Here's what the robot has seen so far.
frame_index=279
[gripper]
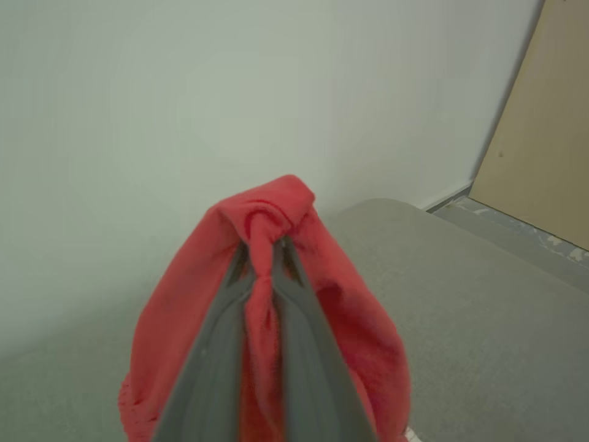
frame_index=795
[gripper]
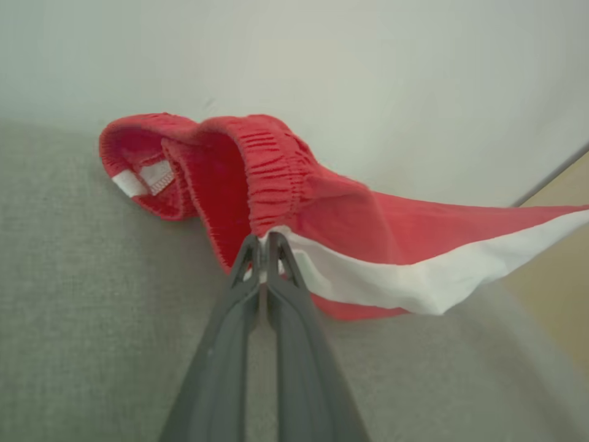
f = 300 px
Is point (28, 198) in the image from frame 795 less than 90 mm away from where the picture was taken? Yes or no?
No.
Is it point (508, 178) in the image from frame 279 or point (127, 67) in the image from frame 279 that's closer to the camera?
Point (127, 67) in the image from frame 279 is nearer the lens.
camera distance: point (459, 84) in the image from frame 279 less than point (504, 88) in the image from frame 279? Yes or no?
Yes.
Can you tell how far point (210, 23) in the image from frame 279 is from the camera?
Depth: 431 mm.
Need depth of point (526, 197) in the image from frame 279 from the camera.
It's about 1173 mm away.
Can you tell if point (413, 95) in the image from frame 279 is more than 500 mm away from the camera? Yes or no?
Yes.
